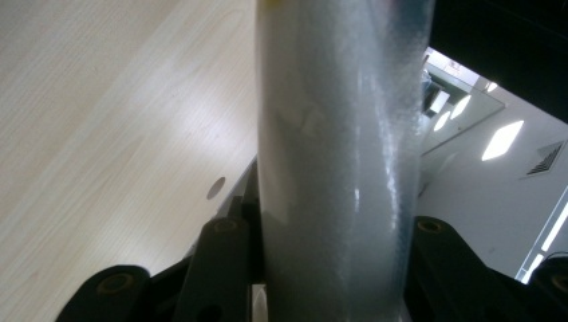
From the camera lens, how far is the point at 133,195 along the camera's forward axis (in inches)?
11.98

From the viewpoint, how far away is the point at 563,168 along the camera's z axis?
1.991m

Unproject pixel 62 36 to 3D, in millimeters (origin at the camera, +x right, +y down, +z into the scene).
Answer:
(-121, -68, 158)

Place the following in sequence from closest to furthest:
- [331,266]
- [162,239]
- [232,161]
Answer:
[331,266] < [162,239] < [232,161]

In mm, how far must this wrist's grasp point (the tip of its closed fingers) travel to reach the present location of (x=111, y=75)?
168

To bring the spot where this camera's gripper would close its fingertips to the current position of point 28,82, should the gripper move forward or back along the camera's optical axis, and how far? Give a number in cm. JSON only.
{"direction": "forward", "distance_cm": 4.4}

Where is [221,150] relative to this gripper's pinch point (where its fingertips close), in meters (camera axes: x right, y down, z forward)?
(-0.103, -0.022, 0.333)

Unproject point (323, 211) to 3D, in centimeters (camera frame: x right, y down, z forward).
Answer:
(0.8, 1.1, 6.2)

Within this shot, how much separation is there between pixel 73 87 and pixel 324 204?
19.1 cm

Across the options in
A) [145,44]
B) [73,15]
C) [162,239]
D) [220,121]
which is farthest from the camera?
[162,239]

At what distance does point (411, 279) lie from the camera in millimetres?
65

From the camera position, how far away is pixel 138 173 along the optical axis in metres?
0.291

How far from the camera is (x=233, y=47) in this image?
0.313 metres

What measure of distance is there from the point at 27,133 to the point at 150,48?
9.7cm

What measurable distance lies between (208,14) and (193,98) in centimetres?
8.5

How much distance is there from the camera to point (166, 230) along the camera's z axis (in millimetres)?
434

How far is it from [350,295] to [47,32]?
18.9 cm

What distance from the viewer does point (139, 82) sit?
22.5 cm

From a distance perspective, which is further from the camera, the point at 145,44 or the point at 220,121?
the point at 220,121

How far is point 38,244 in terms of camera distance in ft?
0.747

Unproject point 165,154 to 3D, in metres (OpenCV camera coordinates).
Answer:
(-0.128, -0.006, 0.316)

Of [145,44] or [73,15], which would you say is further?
[145,44]

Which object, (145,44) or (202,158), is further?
(202,158)

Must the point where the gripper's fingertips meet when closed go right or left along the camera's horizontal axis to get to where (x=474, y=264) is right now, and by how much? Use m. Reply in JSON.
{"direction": "right", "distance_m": 0.032}

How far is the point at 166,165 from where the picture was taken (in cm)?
32.9

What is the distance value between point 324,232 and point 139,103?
8.88 inches

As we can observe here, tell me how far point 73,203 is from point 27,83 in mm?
114
